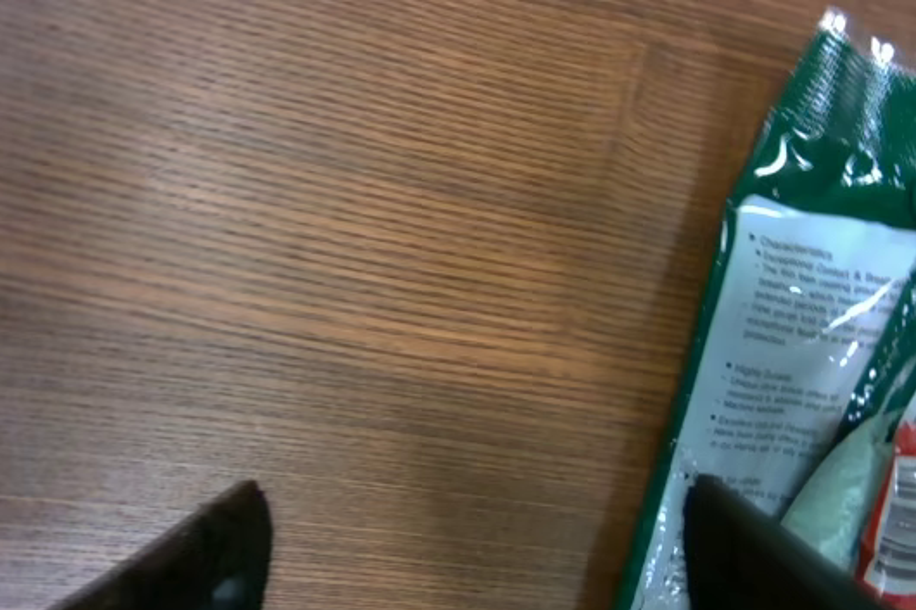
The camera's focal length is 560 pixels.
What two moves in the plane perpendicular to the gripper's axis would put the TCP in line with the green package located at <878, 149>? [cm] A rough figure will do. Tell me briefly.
The gripper should go 11 centimeters right and 5 centimeters up.
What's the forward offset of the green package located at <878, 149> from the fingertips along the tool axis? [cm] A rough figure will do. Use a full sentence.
To be level with the green package located at <878, 149>, the gripper must still advance 8 centimeters.
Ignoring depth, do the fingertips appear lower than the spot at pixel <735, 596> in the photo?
No.
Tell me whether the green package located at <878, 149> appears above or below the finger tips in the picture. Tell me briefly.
The green package located at <878, 149> appears above the finger tips in the picture.
